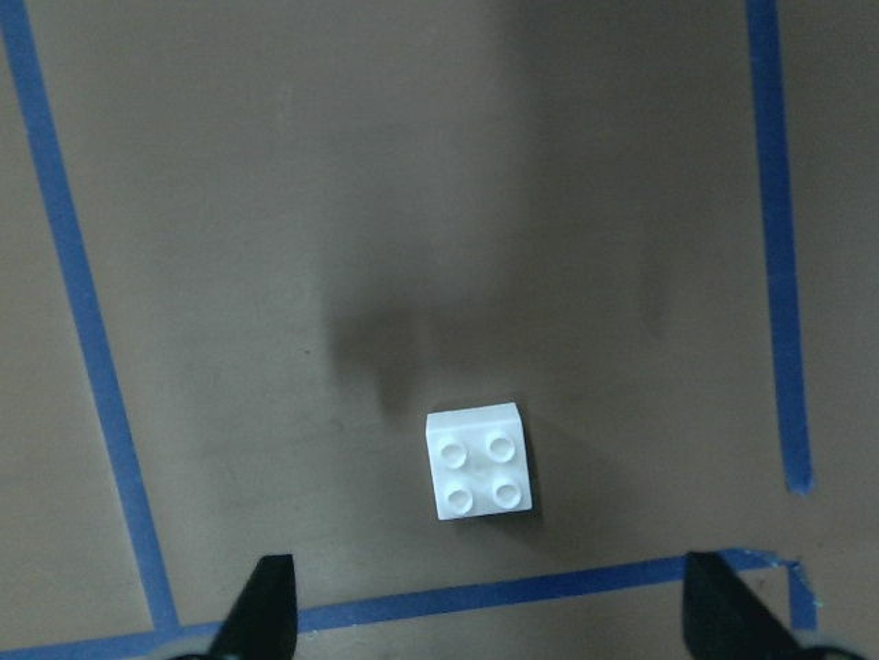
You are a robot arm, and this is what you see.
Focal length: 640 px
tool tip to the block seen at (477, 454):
51mm
